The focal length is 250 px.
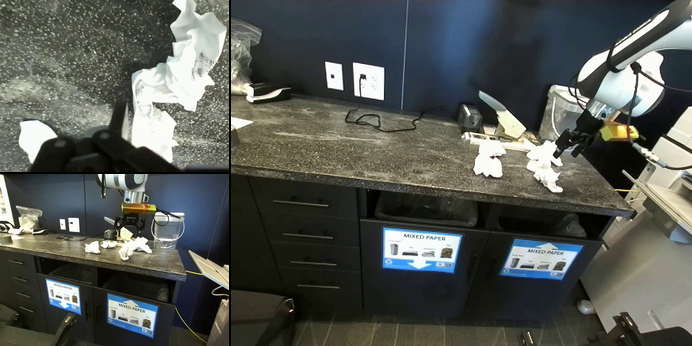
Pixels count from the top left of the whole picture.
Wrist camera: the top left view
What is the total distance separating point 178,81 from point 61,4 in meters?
0.138

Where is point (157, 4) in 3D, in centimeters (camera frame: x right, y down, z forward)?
(4.3, -8.1, 24.1)

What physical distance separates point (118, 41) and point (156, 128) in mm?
133

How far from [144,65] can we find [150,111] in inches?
2.11

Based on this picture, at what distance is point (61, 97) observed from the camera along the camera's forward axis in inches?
12.38

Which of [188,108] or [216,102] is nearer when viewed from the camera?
[188,108]

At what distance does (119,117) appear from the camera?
0.135 meters

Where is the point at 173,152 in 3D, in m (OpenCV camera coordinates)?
(0.087, 0.098, 0.359)

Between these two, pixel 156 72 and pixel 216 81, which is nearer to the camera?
pixel 156 72

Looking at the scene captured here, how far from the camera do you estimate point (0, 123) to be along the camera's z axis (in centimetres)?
34.2

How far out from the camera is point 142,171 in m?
0.085

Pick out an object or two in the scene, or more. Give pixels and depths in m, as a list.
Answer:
- crumpled printed paper [186, 66]: 0.229 m

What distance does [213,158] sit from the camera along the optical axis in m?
0.363

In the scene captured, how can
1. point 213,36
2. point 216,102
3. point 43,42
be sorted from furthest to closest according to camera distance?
point 216,102, point 43,42, point 213,36

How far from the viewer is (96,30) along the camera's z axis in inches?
10.32

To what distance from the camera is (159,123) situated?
32.5 cm

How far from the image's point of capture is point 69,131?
0.347 m

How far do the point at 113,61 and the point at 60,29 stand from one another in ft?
0.212
